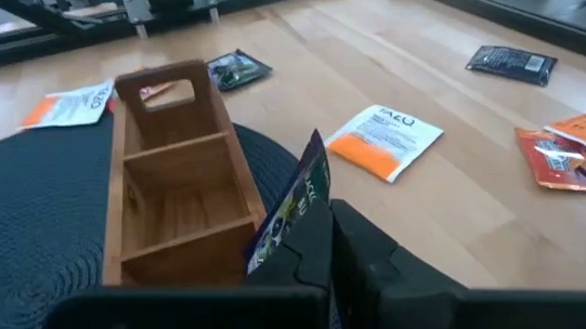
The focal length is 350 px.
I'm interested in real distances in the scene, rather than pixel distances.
Measured point to point, point (x=441, y=117) and point (x=378, y=261) are 27.3 centimetres apart.
The photo places point (x=429, y=267) at a depth of 6.5 centimetres.
Seen from the camera, of point (x=378, y=261) and point (x=293, y=148) the further one is point (x=293, y=148).
